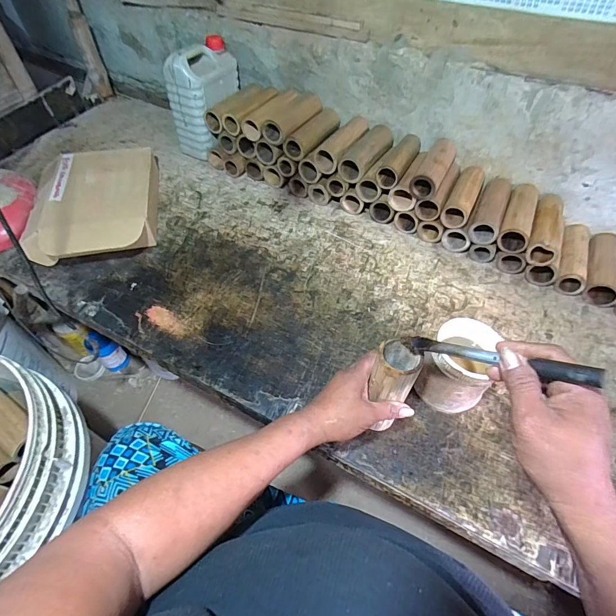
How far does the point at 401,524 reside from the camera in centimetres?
94.6

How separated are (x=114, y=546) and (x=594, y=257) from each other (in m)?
0.920

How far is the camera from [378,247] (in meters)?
0.816

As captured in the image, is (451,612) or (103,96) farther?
(103,96)

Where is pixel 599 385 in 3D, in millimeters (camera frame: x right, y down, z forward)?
(208, 55, 268)

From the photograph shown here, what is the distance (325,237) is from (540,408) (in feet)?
1.982

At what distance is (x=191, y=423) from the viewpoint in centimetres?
112.3

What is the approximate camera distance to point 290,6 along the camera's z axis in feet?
2.898

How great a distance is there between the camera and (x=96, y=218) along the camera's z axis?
74.7cm

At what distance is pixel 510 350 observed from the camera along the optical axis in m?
0.322

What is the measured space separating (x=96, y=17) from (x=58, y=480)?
126.6cm

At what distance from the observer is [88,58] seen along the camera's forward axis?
3.558 feet

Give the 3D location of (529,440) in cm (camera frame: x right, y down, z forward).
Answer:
(17.0, 10.1, 28.8)

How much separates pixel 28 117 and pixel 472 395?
4.170ft

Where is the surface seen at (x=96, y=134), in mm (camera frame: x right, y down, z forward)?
(-603, -497, 1076)

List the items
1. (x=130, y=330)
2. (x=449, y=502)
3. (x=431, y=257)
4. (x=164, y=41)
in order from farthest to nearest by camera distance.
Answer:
(x=164, y=41), (x=431, y=257), (x=130, y=330), (x=449, y=502)

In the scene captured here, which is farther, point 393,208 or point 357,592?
point 393,208

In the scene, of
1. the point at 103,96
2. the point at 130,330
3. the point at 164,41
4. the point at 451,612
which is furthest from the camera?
the point at 103,96

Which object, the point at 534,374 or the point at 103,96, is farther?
the point at 103,96

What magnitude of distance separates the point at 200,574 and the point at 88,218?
0.674 metres

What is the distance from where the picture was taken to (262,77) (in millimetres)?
955

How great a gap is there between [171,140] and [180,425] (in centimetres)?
83.0

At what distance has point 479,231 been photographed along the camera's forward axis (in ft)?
2.541
